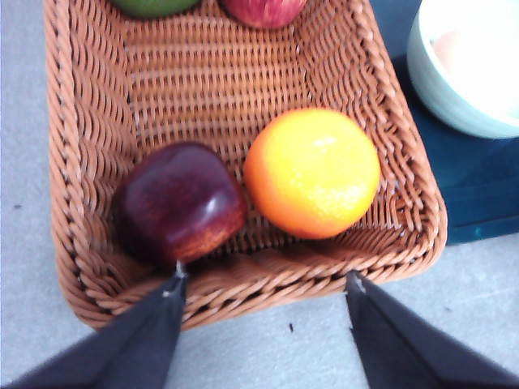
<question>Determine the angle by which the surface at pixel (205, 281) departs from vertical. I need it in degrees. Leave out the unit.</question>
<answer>22</answer>
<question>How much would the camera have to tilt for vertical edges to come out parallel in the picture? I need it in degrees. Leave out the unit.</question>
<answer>68</answer>
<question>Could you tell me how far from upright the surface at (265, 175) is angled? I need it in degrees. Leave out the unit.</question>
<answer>39</answer>
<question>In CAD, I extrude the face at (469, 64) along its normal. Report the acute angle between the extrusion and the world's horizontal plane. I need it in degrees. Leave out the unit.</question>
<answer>73</answer>
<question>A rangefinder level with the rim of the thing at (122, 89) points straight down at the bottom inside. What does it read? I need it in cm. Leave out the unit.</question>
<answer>5.6</answer>
